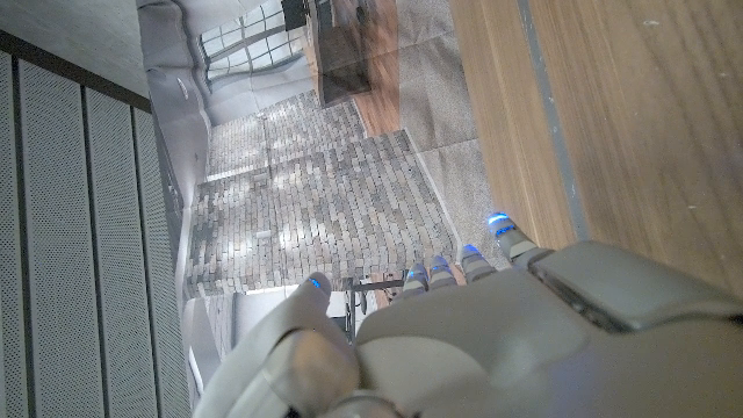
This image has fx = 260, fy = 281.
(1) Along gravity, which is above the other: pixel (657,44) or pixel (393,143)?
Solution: Pixel (393,143) is higher.
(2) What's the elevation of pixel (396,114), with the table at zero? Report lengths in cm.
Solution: It's 14.6 cm up.
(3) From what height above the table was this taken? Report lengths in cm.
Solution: The camera is at 11.7 cm.
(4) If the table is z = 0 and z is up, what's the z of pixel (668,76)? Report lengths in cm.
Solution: Its height is 0.0 cm.
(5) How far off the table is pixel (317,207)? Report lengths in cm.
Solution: Its height is 36.3 cm.
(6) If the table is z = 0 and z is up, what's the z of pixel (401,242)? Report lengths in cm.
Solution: It's 18.5 cm up.
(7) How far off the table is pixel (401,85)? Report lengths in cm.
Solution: It's 12.3 cm up.
